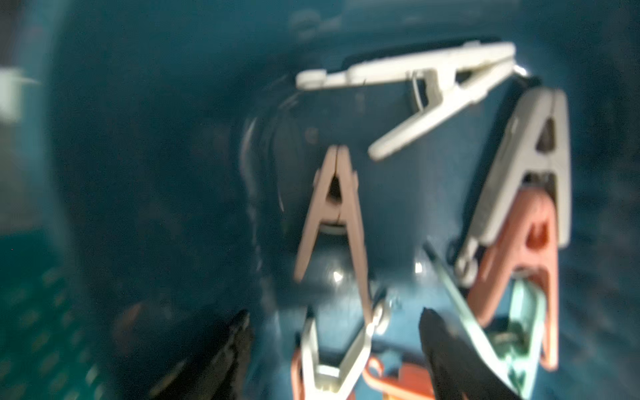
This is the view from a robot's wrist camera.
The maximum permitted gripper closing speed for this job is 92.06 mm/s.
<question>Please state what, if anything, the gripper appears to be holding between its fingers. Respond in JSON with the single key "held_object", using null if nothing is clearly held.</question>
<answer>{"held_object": null}</answer>
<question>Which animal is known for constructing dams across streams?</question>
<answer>The beaver</answer>
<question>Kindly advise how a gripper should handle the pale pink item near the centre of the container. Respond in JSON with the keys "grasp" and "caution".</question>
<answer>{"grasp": "Close the fingers gently across both of its legs.", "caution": "Avoid disturbing the neighbouring items and use only light force."}</answer>
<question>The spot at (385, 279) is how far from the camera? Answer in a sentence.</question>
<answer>The z-distance from the camera to the spot at (385, 279) is 11.1 cm.</answer>
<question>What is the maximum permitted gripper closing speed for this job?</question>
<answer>The maximum permitted gripper closing speed is 92.06 mm/s.</answer>
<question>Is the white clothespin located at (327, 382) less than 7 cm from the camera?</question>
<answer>No.</answer>
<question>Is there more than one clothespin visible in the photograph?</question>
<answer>Yes, more than one clothespin is visible.</answer>
